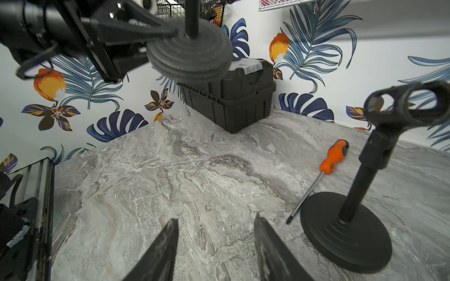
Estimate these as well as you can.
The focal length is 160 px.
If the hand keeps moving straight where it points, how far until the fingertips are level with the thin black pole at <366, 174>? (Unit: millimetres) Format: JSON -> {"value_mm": 91}
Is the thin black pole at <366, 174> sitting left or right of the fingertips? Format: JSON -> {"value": "right"}
